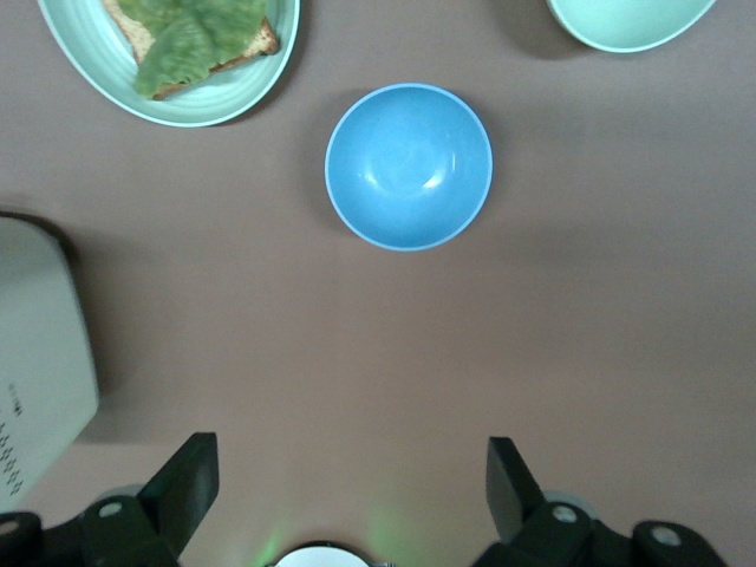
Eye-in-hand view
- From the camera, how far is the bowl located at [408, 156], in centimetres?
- Approximately 41.2 cm
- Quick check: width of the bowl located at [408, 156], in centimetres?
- Approximately 13.5 cm
